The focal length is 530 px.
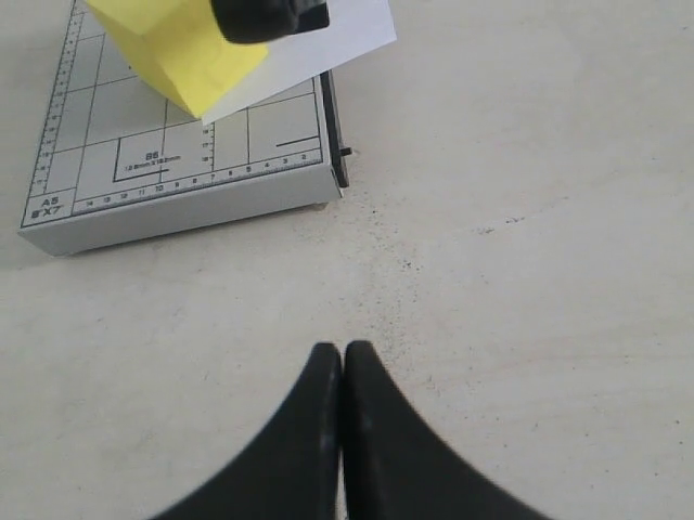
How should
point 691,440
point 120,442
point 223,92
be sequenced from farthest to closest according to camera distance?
point 223,92 > point 120,442 > point 691,440

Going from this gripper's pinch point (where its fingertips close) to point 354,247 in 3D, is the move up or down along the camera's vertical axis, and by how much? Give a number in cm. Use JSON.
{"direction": "up", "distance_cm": 2.7}

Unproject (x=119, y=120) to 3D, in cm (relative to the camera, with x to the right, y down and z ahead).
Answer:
(-13.5, -7.0, 32.4)

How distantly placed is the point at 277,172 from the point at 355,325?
0.089 meters

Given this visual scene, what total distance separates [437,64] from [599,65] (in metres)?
0.094

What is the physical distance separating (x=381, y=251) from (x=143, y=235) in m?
0.139

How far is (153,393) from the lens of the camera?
27.4cm

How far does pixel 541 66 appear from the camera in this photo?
1.064ft

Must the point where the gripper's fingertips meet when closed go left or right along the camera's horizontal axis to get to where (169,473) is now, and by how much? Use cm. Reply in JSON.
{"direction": "left", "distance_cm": 8.1}

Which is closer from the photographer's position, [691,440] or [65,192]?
[691,440]

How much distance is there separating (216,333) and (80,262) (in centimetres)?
10.7

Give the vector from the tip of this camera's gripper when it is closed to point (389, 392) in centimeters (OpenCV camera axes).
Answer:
(0.8, -0.5, -2.7)

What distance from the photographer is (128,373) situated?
11.12 inches

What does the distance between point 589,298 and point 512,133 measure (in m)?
0.105

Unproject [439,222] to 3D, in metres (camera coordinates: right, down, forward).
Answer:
(0.051, -0.008, 0.287)

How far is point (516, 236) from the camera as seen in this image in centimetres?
27.3

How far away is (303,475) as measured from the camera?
0.225 ft

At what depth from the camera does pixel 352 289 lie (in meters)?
0.278

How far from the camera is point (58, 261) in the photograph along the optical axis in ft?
1.081

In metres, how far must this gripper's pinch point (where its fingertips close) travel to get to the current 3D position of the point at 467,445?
0.135

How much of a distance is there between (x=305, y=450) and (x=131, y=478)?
0.220 m

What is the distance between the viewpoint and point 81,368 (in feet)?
0.951

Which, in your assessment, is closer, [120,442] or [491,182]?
[120,442]

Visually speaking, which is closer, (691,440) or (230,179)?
(691,440)

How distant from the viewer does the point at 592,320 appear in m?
0.245

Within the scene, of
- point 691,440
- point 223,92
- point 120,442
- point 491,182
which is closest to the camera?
point 691,440

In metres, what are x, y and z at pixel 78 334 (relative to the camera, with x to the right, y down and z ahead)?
(-0.149, 0.054, 0.301)
